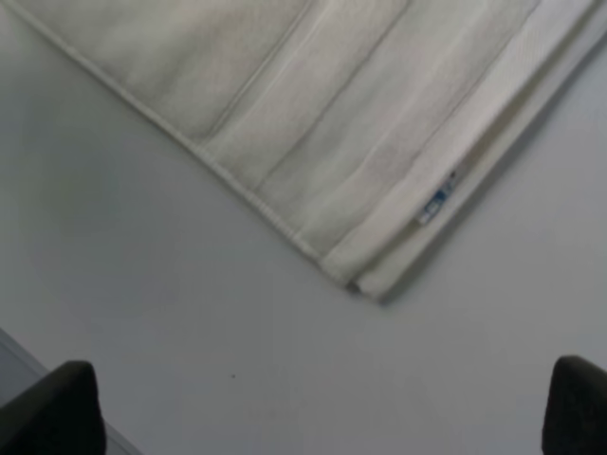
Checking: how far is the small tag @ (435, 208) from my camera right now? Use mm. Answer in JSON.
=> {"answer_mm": 268}
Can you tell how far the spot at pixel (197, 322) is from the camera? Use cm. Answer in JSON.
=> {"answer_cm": 29.7}
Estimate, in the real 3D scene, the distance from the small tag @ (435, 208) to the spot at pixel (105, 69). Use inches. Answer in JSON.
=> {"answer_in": 7.2}
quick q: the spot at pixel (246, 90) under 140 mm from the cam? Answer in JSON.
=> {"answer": false}
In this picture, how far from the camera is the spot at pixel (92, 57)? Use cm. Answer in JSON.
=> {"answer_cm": 30.5}
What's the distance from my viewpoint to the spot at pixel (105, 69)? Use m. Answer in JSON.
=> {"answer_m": 0.304}
